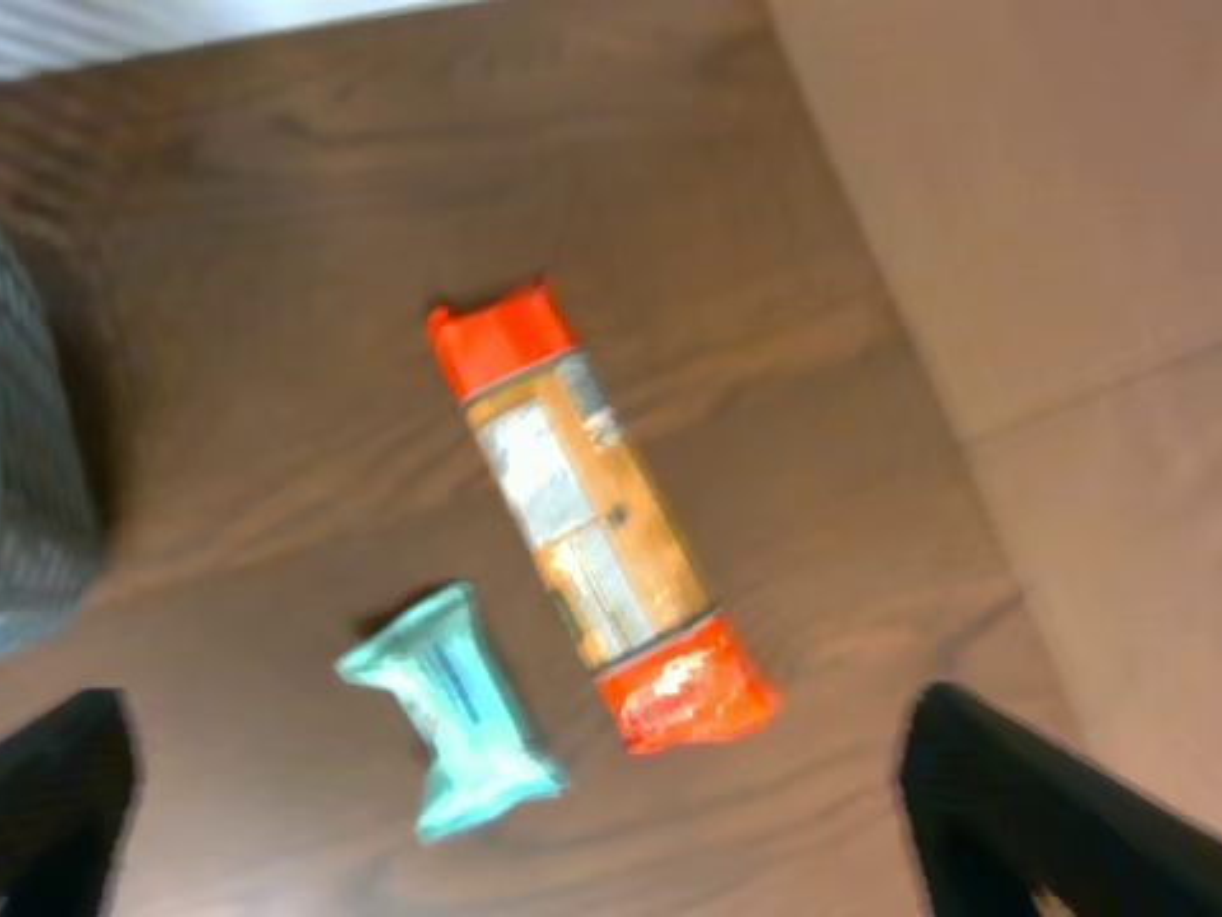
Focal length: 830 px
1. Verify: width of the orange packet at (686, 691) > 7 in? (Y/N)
N
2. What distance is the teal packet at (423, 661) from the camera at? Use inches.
Around 17.8 in.
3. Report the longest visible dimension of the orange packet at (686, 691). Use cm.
Around 29.2 cm long.
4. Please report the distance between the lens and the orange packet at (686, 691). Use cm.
Around 47.9 cm.
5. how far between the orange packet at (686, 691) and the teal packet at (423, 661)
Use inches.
They're about 6.0 in apart.
